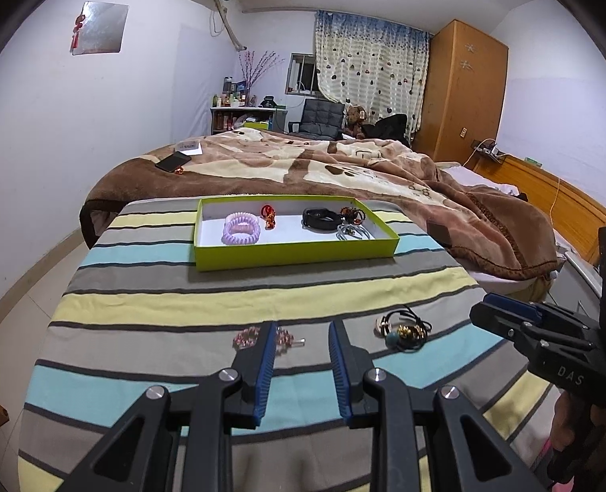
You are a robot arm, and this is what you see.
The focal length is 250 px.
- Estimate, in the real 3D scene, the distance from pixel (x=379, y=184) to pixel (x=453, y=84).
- About 1534 mm
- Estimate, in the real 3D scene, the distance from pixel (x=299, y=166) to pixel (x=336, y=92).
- About 1935 mm
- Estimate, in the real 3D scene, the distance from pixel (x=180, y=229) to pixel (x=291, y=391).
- About 287 mm
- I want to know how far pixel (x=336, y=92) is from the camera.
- About 2271 mm
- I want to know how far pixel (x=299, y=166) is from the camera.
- About 945 mm
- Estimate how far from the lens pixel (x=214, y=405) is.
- About 58 mm
